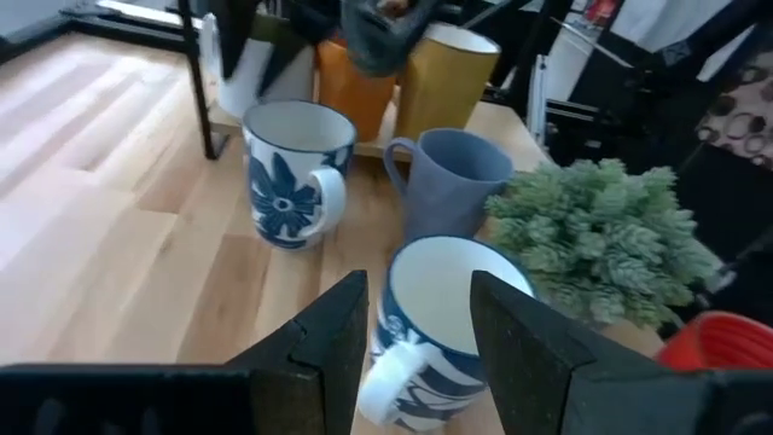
Tell the distance of the fingers tips to the orange mug at [355, 92]. Use cm. A rough figure will do. Write numbers in words. Thirty-one centimetres
Compute the depth of the blue flower at [283, 204] in camera coordinates. Use cm. A rough figure will do. Write numbers in words. Thirty centimetres
Please tell me if, in the camera image, the end effector must shift up or down to be aimed at the white mug at [294, 83]. Up
Give the vertical distance between the gripper's pointing direction and the blue-grey mug at [423, 384] in the hand-mounted camera view. Use cm. A rough figure will do. Write numbers in words. Down by nine centimetres
Right or left: which way to slide the gripper toward the white mug at [294, 83]? Left
what's the side-to-side gap from the fingers to the blue flower at [283, 204]
Use cm. A rough figure will do. Write numbers in words. Left by nine centimetres
how far forward must the claw go to be level with the blue-grey mug at [423, 384]
Use cm. A rough figure will do. Write numbers in words. Six centimetres
60 centimetres forward along the gripper axis — would that still leave it short of the white mug at [294, 83]? No
